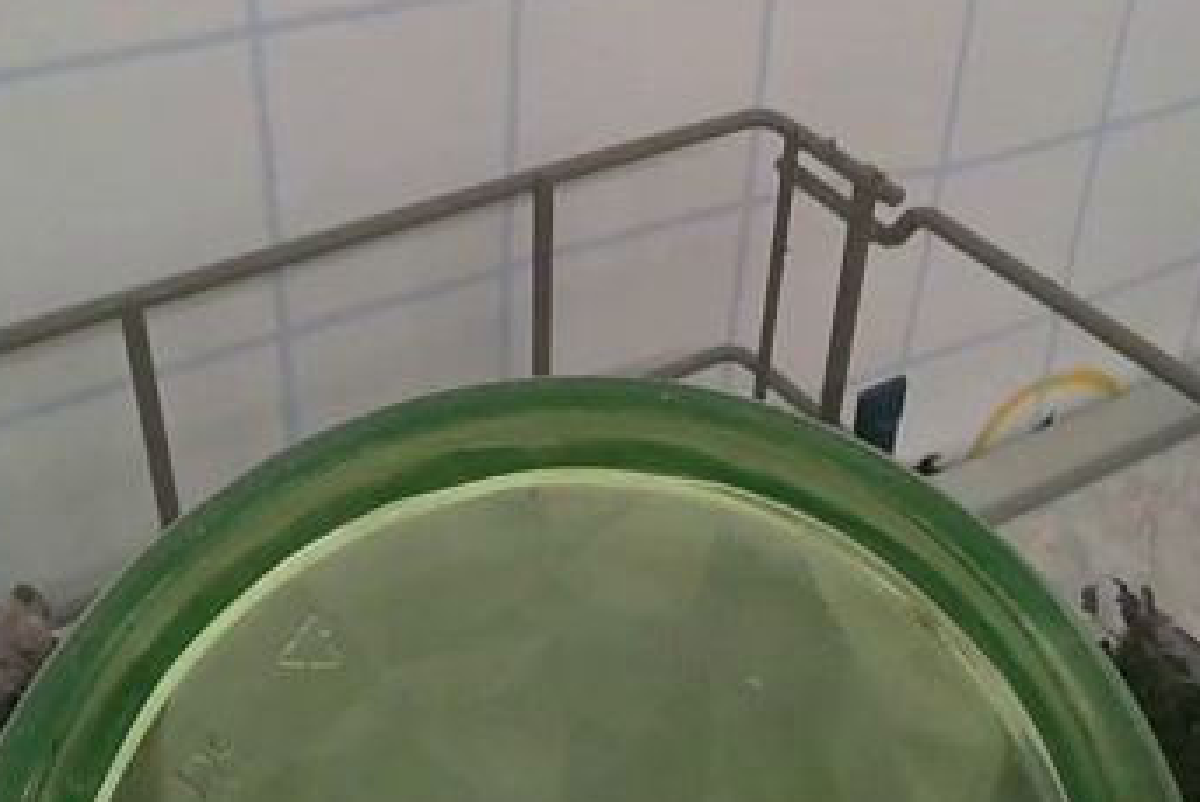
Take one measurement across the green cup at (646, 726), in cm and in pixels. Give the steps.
Actual size: about 6.6 cm
Edge pixels: (8, 726), (1145, 726)
Size in pixels = 1145 - 8 = 1137 px
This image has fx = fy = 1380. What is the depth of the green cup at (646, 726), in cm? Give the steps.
Distance = focal length * actual size / size in pixels = 1380 * 6.6 / 1137 = 8.0 cm
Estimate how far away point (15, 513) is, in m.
0.315
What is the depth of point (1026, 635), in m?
0.081
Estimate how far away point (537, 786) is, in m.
0.087
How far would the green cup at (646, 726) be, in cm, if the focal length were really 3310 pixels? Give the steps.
Distance = focal length * actual size / size in pixels = 3310 * 6.6 / 1137 = 19.2 cm
